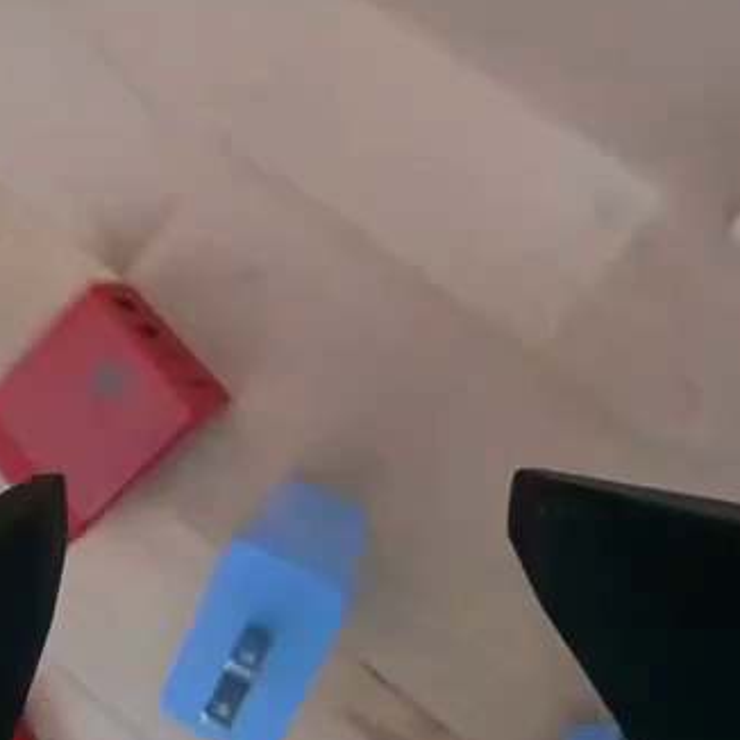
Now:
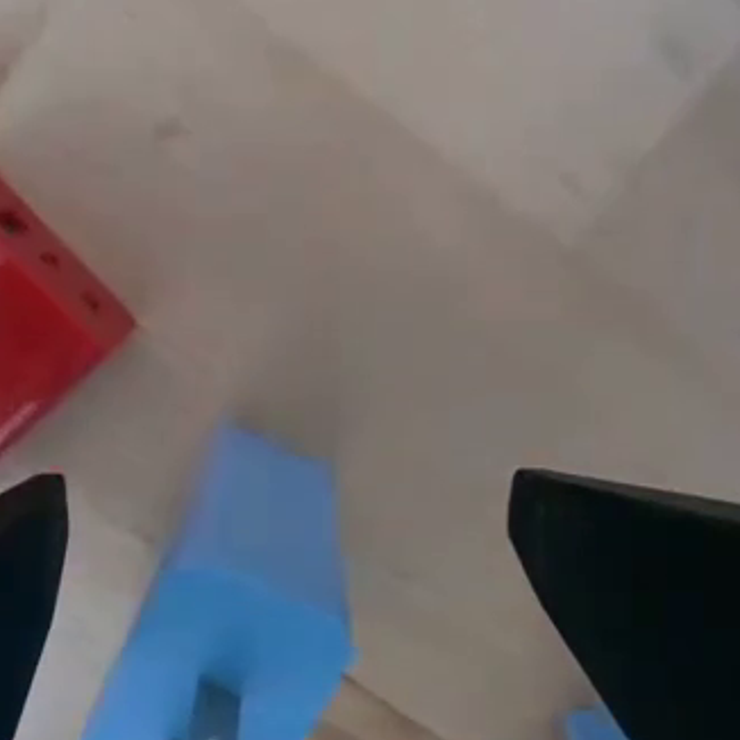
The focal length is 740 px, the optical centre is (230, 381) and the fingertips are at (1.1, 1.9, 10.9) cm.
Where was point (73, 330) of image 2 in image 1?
[183, 402]
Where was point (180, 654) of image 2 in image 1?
[234, 611]
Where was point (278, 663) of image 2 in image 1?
[299, 621]
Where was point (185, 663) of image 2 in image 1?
[237, 618]
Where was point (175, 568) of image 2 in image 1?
[233, 554]
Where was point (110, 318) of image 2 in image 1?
[208, 394]
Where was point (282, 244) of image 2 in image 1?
[332, 349]
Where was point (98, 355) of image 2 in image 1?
[199, 419]
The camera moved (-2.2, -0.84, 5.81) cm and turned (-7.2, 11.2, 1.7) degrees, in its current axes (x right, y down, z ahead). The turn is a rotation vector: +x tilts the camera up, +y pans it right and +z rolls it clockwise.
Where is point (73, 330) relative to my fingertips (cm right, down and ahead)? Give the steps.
Match in image 1: (183, 402)
Lens distortion: small
Corrected for the turn = (183, 402) rotated by (7.2, -11.2, -1.7) degrees = (33, 311)
Disparity in x = 33 − 73 = -40 px
Pixels from centre = 33 − 230 = -197 px
Depth = (focal length × move right − pixels from centre × move ahead) ÷ disparity = (740 × (-2.2) − (-197) × 5.81) ÷ (-40) = (-1628 − (-1144.57)) ÷ (-40) = -483.43 ÷ (-40) = 12.1 cm
Right of the camera = (x − centre x) × depth ÷ focal length = (73 − 230) × 12.1 ÷ 740 = -2.6 cm
Down from the camera = (y − centre y) × depth ÷ focal length = (330 − 381) × 12.1 ÷ 740 = -0.8 cm
Offset = (right, down, depth) − fingertips = (-2.6, -0.8, 12.1) − (1.1, 1.9, 10.9) = (-3.7, -2.7, 1.2) cm
Between the fingers? no
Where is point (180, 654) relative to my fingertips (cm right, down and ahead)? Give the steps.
Match in image 1: (234, 611)
Lens distortion: small
Corrected for the turn = (234, 611) rotated by (7.2, -11.2, -1.7) degrees = (95, 517)
Disparity in y = 517 − 654 = -137 px
Pixels from centre = 517 − 381 = 136 px
Depth = (focal length × move down − pixels from centre × move ahead) ÷ disparity = (740 × (-0.84) − 136 × 5.81) ÷ (-137) = (-621.6 − 790.16) ÷ (-137) = -1411.76 ÷ (-137) = 10.3 cm
Right of the camera = (x − centre x) × depth ÷ focal length = (180 − 230) × 10.3 ÷ 740 = -0.7 cm
Down from the camera = (y − centre y) × depth ÷ focal length = (654 − 381) × 10.3 ÷ 740 = 3.8 cm
Offset = (right, down, depth) − fingertips = (-0.7, 3.8, 10.3) − (1.1, 1.9, 10.9) = (-1.8, 1.9, -0.6) cm
Between the fingers? maybe
